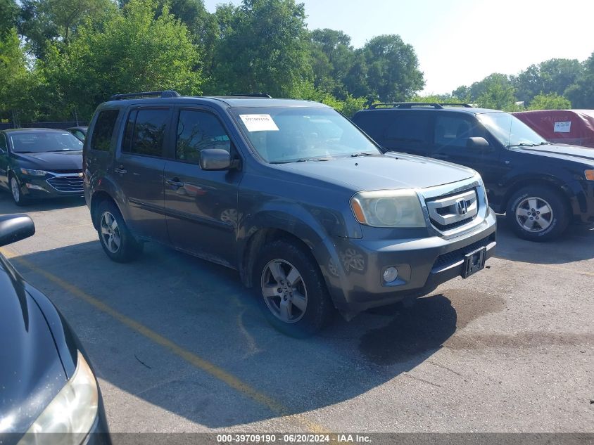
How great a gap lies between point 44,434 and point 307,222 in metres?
2.39

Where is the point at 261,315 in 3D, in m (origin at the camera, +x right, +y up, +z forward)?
(-0.32, -0.84, 4.59)

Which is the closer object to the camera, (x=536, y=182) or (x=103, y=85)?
(x=536, y=182)

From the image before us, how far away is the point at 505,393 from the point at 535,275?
272cm

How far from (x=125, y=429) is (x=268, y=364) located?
42.8 inches

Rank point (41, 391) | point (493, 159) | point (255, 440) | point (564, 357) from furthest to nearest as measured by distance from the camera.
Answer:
1. point (493, 159)
2. point (564, 357)
3. point (255, 440)
4. point (41, 391)

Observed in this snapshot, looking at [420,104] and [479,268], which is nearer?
[479,268]

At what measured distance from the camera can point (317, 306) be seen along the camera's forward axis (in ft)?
12.7

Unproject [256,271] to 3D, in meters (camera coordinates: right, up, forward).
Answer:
(-0.34, -0.41, 4.30)

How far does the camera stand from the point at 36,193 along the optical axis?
10.3m

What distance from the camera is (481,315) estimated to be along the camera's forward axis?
4.52 meters

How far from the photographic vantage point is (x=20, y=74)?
22071 millimetres

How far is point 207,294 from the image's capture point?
5130 millimetres

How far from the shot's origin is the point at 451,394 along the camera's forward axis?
3.29m

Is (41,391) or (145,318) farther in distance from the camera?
(145,318)

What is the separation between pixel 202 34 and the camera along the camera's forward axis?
152 feet

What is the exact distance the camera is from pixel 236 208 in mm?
4371

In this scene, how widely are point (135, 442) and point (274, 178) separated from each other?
7.06 ft

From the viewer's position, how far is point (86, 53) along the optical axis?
65.0ft

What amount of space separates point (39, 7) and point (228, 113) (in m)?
40.4

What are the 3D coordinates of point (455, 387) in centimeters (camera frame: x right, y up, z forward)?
(104, -109, 338)

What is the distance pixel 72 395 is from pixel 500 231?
701cm

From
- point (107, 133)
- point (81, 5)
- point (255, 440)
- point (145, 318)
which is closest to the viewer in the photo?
point (255, 440)
